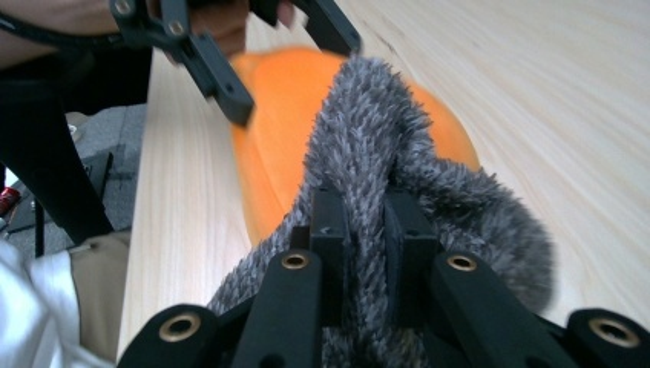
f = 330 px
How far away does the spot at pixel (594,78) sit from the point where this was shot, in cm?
29 cm
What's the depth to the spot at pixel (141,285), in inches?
8 in
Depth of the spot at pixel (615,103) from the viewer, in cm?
26 cm
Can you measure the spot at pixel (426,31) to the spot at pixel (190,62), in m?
0.32 m
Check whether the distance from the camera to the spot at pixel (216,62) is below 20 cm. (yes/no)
Yes
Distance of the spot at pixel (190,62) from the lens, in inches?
6 in
